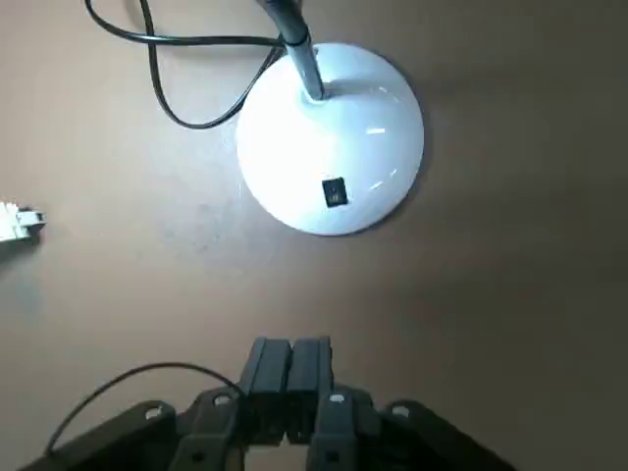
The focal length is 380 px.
Query: What is the distance between the spot at pixel (x=257, y=141) and the spot at pixel (x=508, y=254), measured point to point? Report lengths in centimetres.
Result: 21.0
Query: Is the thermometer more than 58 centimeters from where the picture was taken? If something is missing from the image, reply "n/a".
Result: n/a
Query: Find a switch. Give the pixel, then the depth in centimetres. If something is missing from the image, reply "n/a".
Result: (x=335, y=192), 28.0 centimeters
